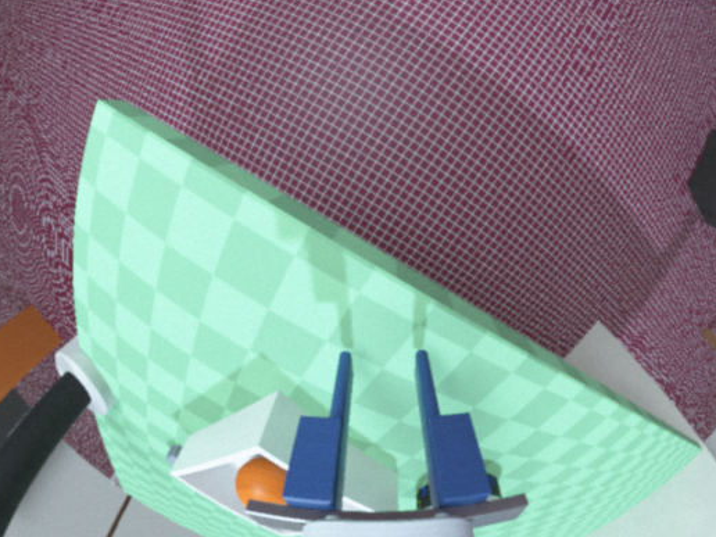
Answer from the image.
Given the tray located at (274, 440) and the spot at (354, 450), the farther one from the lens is the spot at (354, 450).
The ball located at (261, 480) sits 192 mm from the camera.
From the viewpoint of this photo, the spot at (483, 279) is 810 mm away.
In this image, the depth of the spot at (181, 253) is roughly 162 mm.
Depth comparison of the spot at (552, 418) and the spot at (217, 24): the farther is the spot at (217, 24).
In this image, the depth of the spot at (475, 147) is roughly 672 mm.
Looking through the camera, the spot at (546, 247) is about 752 mm away.
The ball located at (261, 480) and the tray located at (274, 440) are 72 mm apart.
